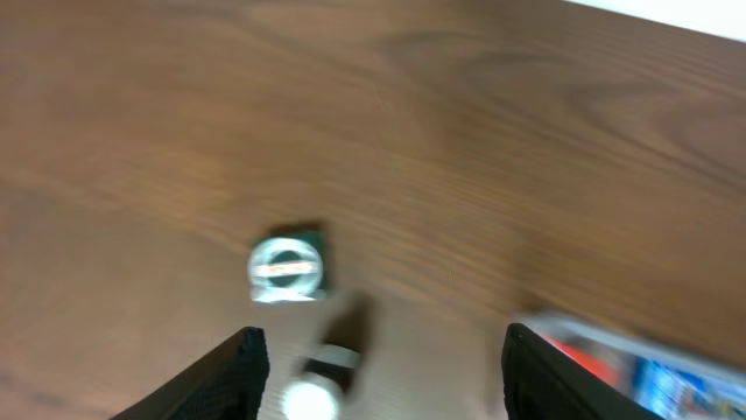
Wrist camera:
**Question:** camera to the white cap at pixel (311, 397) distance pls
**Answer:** 9.9 in

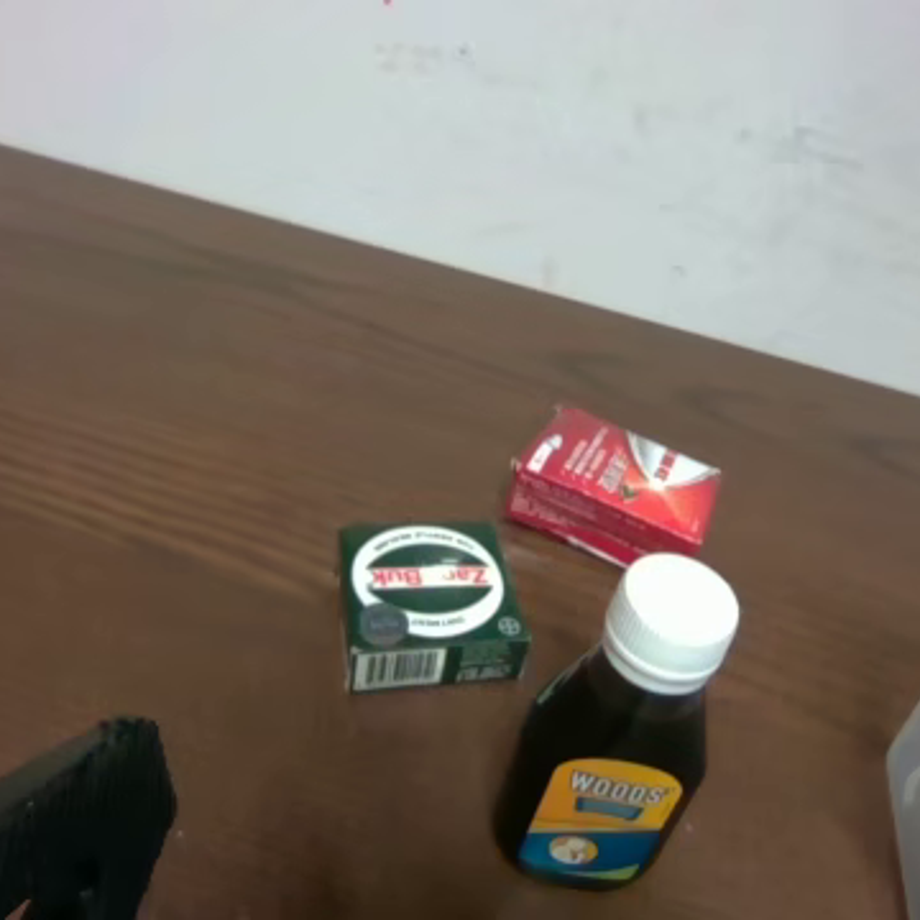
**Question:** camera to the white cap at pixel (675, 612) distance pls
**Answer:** 7.7 in

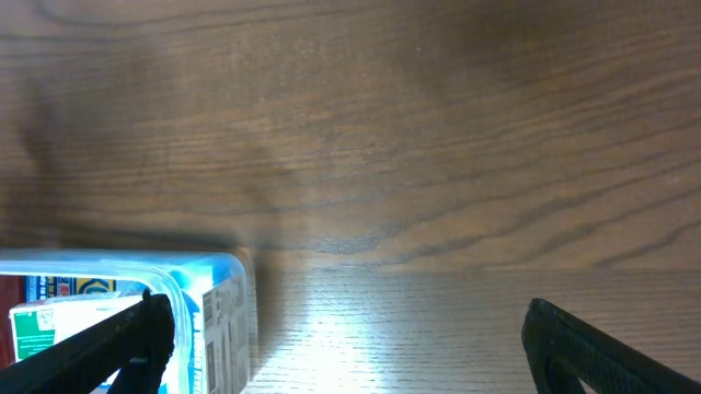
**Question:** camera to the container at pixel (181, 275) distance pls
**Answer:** 8.7 in

